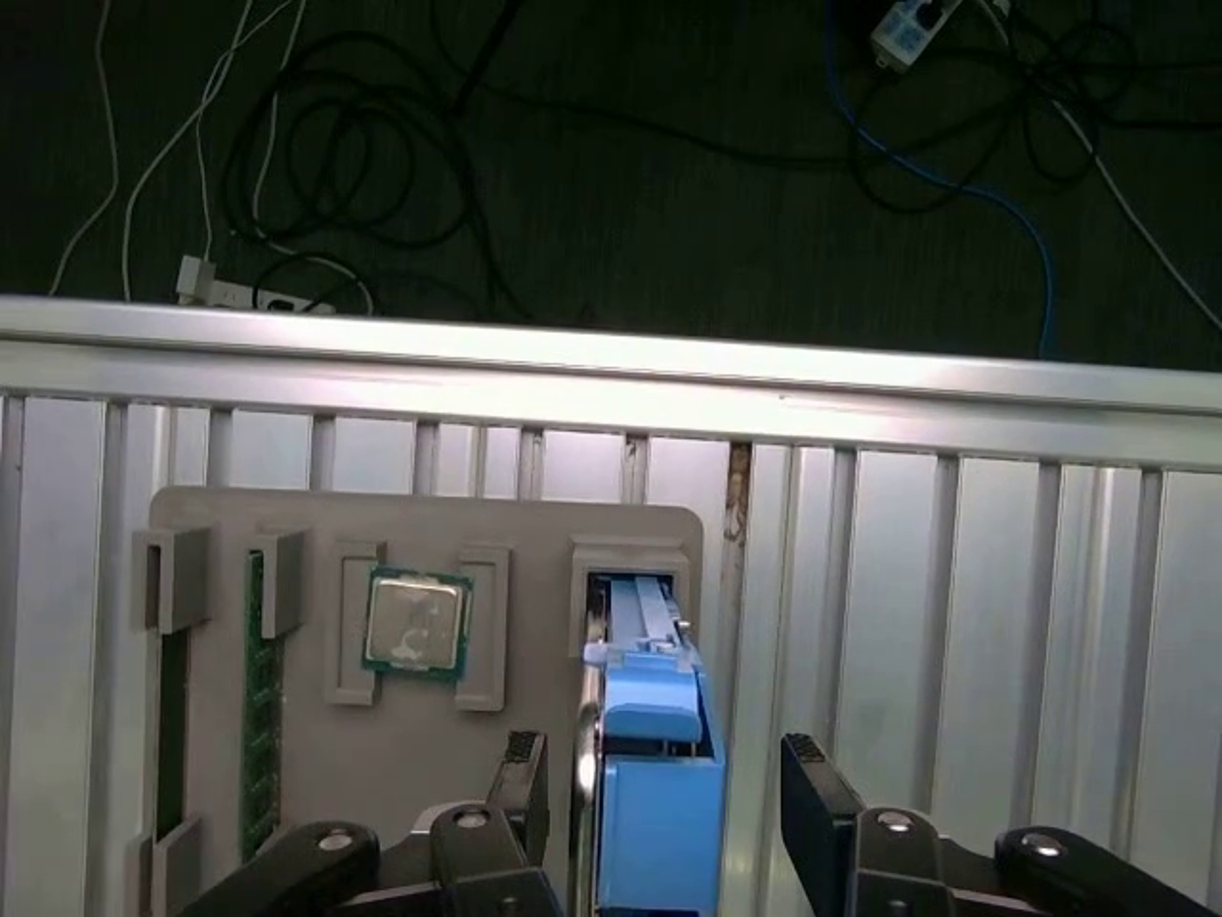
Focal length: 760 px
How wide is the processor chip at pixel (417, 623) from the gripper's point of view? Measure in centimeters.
About 3.7 cm.
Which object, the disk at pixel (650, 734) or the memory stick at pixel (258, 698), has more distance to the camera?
It's the memory stick.
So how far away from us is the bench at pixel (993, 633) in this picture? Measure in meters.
The depth is 0.293 m.
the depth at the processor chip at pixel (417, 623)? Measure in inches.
Close to 10.7 in.
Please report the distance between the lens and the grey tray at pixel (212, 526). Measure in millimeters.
281 mm.
